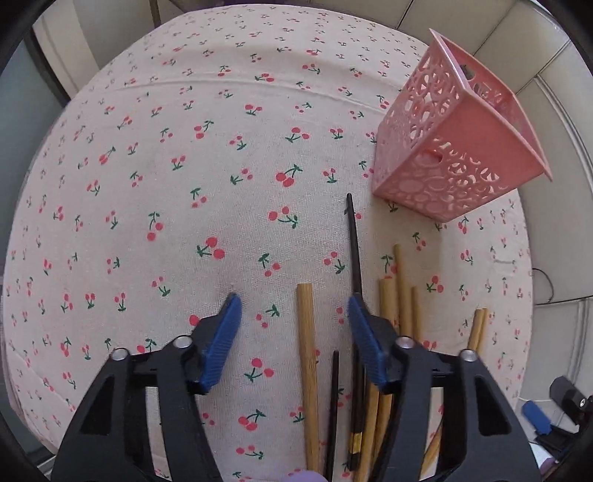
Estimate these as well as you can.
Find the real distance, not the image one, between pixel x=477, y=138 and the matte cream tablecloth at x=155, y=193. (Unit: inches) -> I'd say 7 in.
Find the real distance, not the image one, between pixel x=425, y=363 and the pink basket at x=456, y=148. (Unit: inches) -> I'd say 4 in.
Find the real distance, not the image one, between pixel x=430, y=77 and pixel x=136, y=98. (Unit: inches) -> I'd say 9 in.
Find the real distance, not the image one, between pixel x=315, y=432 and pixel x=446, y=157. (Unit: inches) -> I'd say 7 in.
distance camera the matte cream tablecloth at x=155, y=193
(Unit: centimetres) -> Roughly 13 cm from the viewpoint.
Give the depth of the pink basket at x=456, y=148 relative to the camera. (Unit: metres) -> About 0.08 m from the camera.
